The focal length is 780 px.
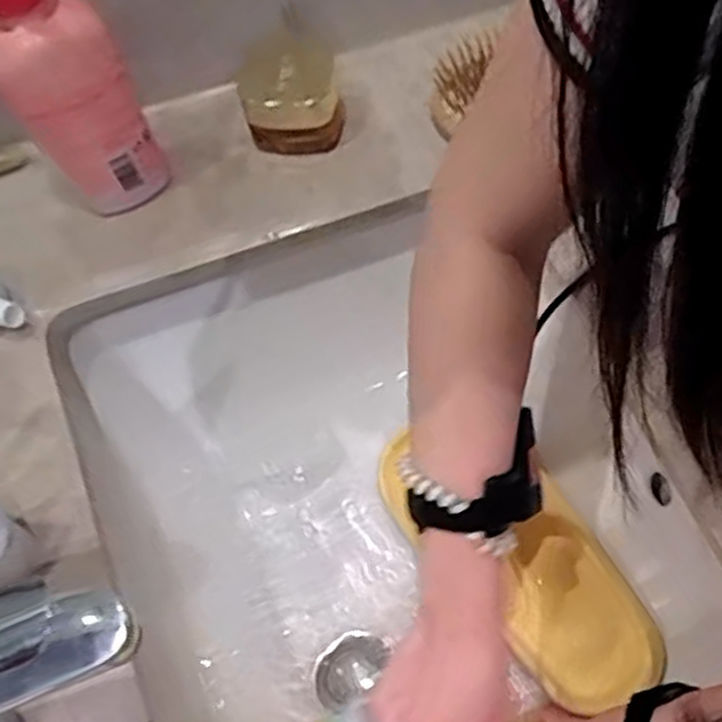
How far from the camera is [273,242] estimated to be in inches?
22.90

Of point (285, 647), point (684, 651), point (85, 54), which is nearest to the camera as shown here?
point (684, 651)

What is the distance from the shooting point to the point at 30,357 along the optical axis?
1.756ft

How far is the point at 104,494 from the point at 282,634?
0.529 feet

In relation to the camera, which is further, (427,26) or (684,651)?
(427,26)

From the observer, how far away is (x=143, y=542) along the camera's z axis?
59.9cm

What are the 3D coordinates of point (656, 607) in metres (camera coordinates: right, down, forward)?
(0.196, 0.164, 0.477)

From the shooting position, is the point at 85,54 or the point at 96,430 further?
the point at 96,430

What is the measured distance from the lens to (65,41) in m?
0.497

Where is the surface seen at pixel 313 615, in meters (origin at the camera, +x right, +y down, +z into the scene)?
(-0.034, 0.189, 0.572)

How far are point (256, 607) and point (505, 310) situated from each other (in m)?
0.333

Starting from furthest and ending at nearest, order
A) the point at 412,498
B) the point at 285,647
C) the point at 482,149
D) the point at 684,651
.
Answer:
the point at 285,647 → the point at 684,651 → the point at 412,498 → the point at 482,149

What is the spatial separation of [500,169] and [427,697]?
277 mm

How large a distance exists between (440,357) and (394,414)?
0.259 metres

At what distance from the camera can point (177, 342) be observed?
0.611 meters

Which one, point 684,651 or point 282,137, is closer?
point 684,651

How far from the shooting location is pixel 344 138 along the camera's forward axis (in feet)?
1.929

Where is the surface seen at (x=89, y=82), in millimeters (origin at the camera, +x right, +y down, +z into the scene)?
(-145, -151, 516)

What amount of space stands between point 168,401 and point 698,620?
0.409 metres

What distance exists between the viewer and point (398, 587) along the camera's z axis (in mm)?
575

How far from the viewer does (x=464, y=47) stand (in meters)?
0.587

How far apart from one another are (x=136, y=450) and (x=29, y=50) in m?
0.256

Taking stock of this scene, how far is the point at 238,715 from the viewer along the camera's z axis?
53.4cm
